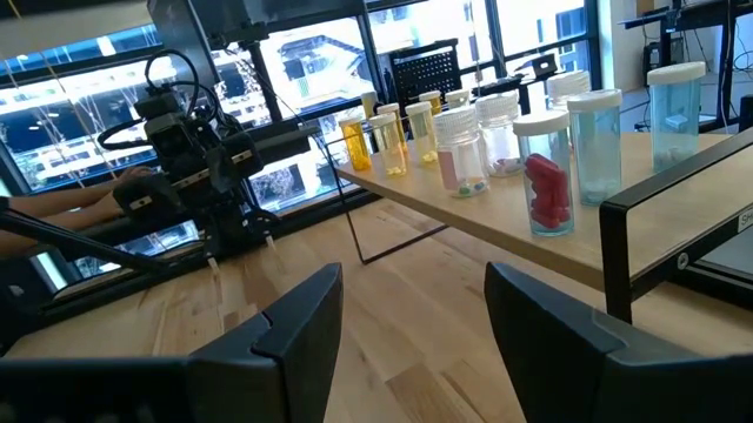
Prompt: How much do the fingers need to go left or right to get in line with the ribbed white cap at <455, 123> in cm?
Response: right by 4.0

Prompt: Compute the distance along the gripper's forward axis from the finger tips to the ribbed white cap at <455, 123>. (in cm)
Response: 18.1

